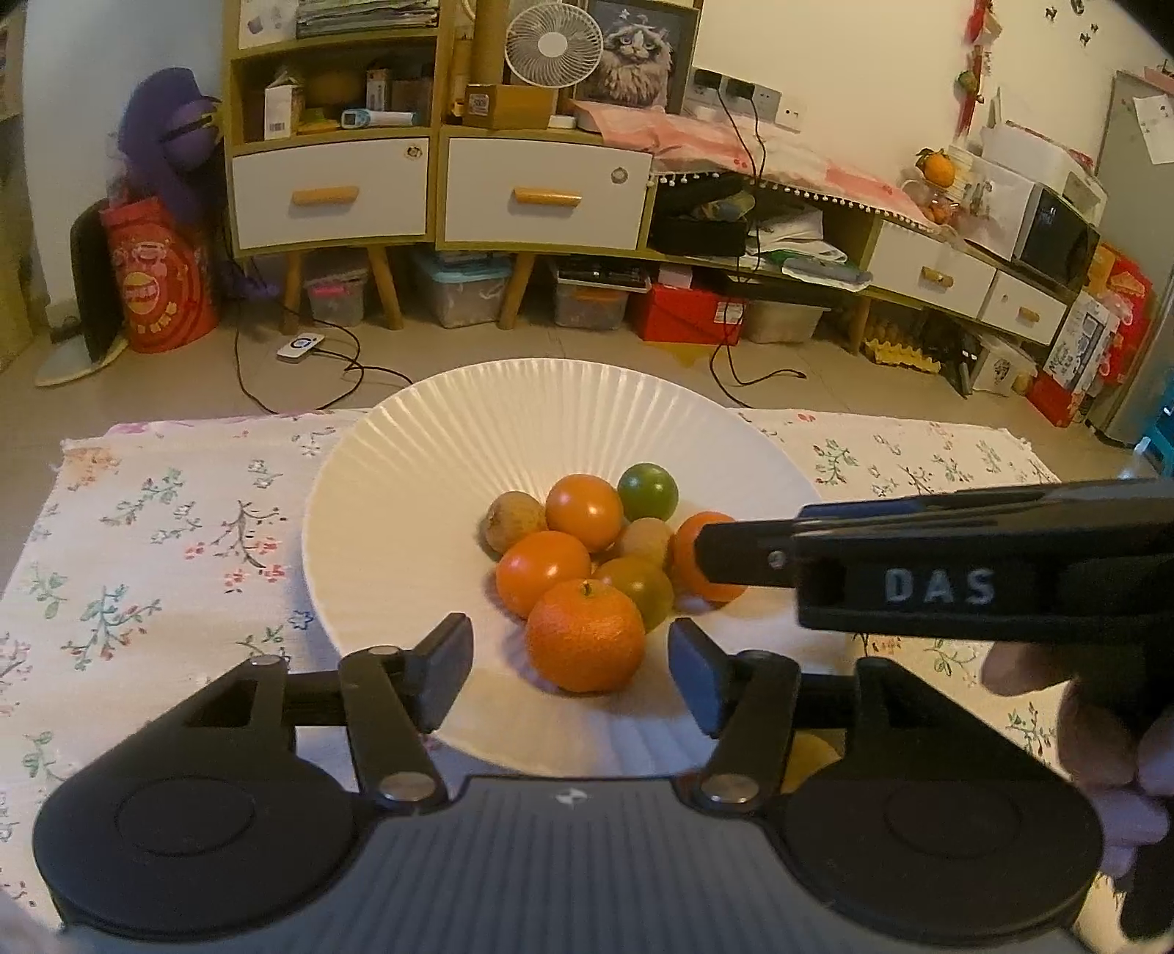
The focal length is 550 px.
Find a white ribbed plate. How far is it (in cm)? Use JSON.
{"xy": [405, 488], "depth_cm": 21.6}
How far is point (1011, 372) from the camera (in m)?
1.241
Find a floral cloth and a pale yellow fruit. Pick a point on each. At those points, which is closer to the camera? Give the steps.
Floral cloth: pixel (156, 571), depth ≈ 18.9 cm
Pale yellow fruit: pixel (646, 538), depth ≈ 21.1 cm
Depths: 18.9 < 21.1
Closer to the camera: floral cloth
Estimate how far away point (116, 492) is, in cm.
21.6
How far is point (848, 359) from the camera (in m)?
1.206
